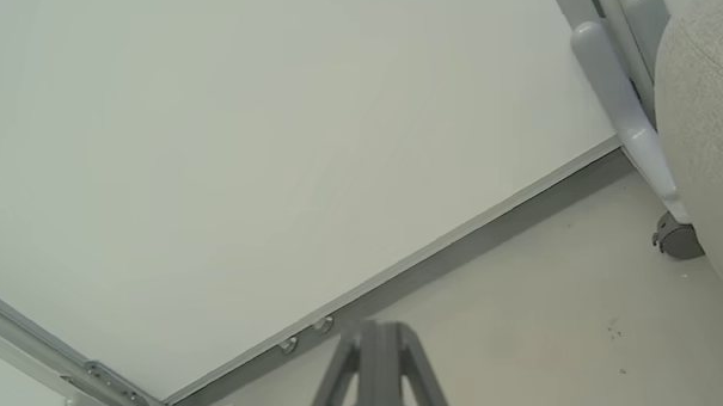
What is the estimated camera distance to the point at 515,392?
2.256ft

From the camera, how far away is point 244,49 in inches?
29.55

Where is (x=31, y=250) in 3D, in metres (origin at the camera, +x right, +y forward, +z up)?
(-0.517, 0.910, -0.074)

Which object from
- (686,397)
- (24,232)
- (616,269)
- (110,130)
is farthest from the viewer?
(24,232)

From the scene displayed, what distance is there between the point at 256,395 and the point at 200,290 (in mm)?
242

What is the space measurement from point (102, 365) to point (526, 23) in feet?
2.954

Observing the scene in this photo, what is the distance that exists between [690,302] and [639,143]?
21.7 cm

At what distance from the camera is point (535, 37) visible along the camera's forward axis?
73.8 centimetres

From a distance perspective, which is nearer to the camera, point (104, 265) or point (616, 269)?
point (616, 269)

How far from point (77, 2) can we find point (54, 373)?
22.85 inches

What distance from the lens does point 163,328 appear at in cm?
99.4

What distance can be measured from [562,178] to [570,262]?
0.123m

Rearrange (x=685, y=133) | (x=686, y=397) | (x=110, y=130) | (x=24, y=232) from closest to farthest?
1. (x=685, y=133)
2. (x=686, y=397)
3. (x=110, y=130)
4. (x=24, y=232)

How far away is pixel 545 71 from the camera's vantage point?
75.8 cm

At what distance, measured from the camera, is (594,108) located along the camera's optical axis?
78.2 centimetres

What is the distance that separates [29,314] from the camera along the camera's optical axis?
98.0 cm

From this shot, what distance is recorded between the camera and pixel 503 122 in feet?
2.603

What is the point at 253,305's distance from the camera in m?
0.965

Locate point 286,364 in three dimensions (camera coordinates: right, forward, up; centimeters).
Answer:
(-13.9, 105.6, -30.0)

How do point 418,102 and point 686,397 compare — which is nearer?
point 686,397

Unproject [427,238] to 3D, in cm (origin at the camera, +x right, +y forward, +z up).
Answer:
(10.0, 89.0, -5.5)

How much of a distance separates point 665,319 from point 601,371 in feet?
0.293
